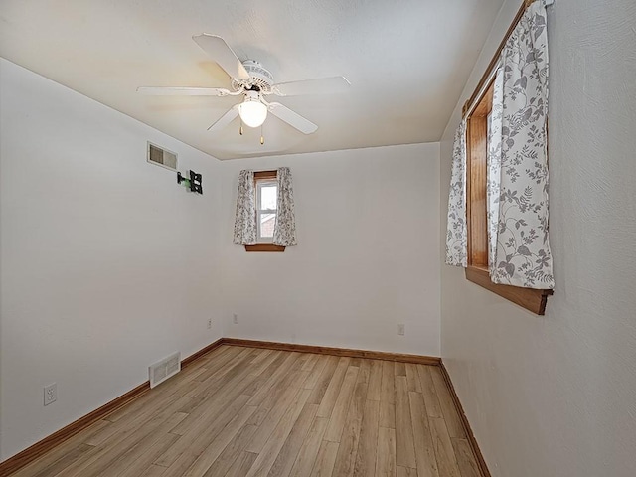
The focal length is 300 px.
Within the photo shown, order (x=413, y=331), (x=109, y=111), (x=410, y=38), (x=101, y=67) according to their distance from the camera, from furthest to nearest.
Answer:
(x=413, y=331), (x=109, y=111), (x=101, y=67), (x=410, y=38)

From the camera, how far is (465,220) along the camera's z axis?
6.41 feet

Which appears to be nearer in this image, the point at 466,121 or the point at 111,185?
the point at 466,121

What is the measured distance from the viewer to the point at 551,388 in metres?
0.95

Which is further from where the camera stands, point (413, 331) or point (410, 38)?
point (413, 331)

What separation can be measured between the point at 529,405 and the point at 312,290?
8.30 ft

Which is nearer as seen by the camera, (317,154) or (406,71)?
(406,71)

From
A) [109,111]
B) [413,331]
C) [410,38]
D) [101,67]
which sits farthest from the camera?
[413,331]

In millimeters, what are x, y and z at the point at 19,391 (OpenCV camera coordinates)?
(-1767, 903, 1750)

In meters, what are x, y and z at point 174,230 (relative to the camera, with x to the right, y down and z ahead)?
(-1.47, -0.09, 3.02)

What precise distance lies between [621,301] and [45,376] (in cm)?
280

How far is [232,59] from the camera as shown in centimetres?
137

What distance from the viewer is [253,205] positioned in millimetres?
3656

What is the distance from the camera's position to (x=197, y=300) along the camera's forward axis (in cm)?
336

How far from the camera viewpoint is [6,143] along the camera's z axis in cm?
172

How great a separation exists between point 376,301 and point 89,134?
9.78 feet

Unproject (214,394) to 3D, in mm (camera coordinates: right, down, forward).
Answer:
(-898, 1346, 2559)

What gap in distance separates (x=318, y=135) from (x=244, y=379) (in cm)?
247

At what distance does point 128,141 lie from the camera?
98.7 inches

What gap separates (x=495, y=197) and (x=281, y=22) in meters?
1.29

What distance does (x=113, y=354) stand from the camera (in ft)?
7.72

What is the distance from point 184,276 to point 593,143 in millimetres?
3274

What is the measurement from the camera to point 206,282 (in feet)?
11.6
